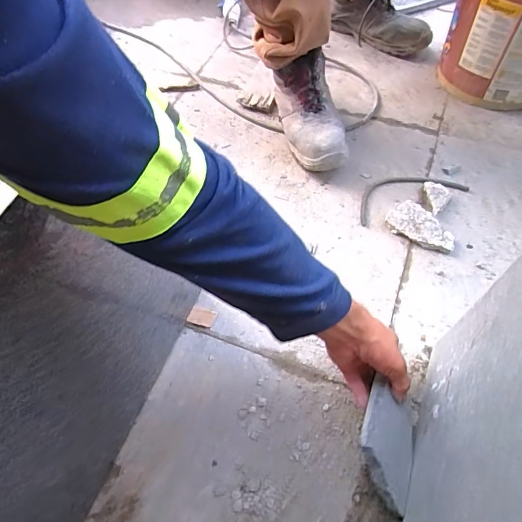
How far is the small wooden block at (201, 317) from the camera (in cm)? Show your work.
Endpoints: (189, 313), (214, 322)
Real span: about 4.3 cm
Apparent span = sqrt((214 - 189)^2 + (322 - 313)^2) = 27 px
Focal length: about 400 px
Distance = focal length * real span / apparent span = 400 * 4.3 / 27 = 63.7 cm
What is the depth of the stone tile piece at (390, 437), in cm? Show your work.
Endpoints: (386, 379), (386, 506)
Real span: about 15.8 cm
Apparent span = 506 - 379 = 127 px
Distance = focal length * real span / apparent span = 400 * 15.8 / 127 = 49.8 cm
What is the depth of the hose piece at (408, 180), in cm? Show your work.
Endpoints: (360, 223), (468, 186)
Real span: about 22.0 cm
Apparent span = sqrt((468 - 360)^2 + (223 - 186)^2) = 114 px
Distance = focal length * real span / apparent span = 400 * 22.0 / 114 = 77.2 cm
